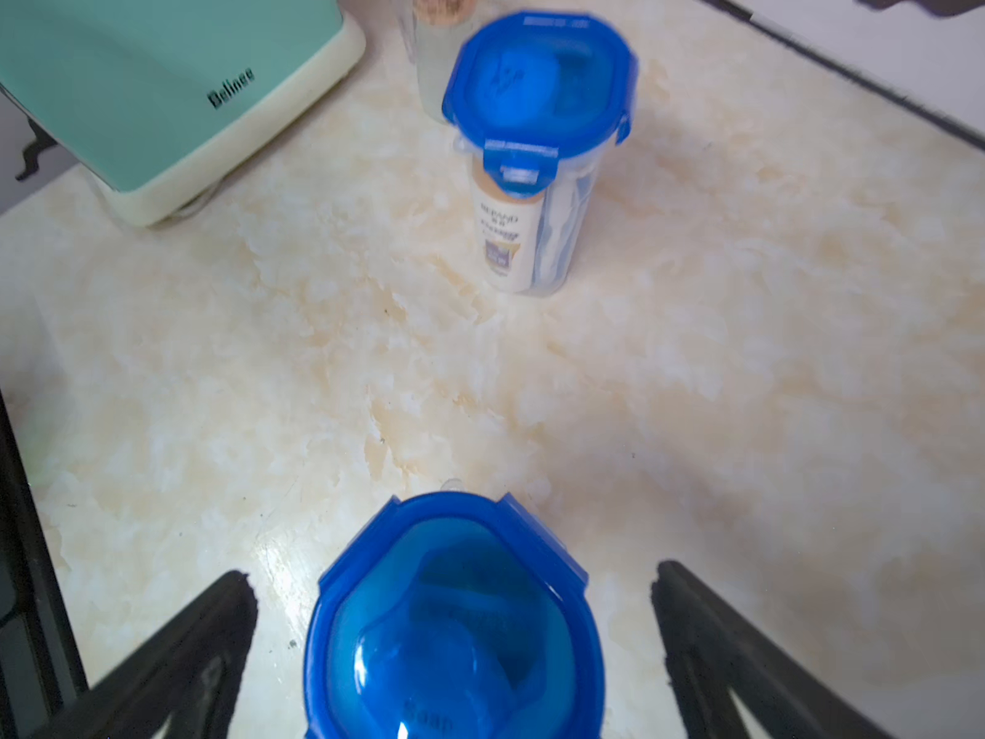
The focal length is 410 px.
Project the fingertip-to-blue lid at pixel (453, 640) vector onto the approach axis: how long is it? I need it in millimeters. around 9 mm
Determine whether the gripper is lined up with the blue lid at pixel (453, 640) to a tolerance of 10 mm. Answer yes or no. no
